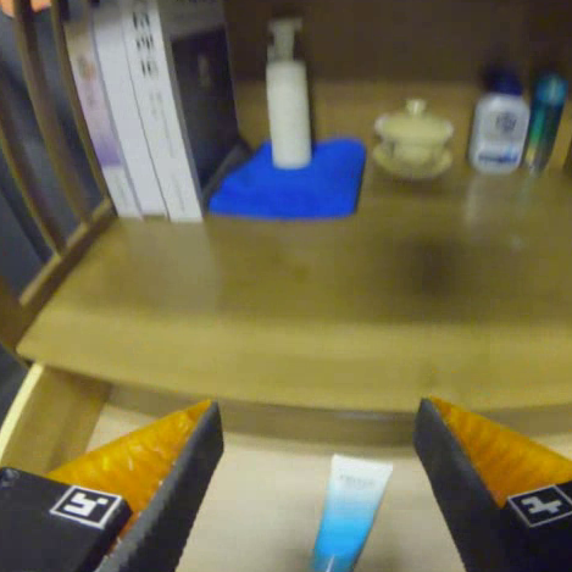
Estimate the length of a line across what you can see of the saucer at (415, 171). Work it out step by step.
Real size ≈ 7.9 cm
Edge pixels: (374, 159), (448, 166)
Size in pixels = √((448 − 374)² + (166 − 159)²) = 74 px
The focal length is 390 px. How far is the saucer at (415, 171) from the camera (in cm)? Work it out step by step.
Distance from the camera = focal length × real size ÷ size in pixels = 390 × 7.9 ÷ 74 = 41.6 cm
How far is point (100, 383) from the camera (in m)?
0.30
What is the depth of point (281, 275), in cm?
28.8
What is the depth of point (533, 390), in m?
0.19
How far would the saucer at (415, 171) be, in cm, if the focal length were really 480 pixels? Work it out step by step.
Distance from the camera = focal length × real size ÷ size in pixels = 480 × 7.9 ÷ 74 = 51.2 cm
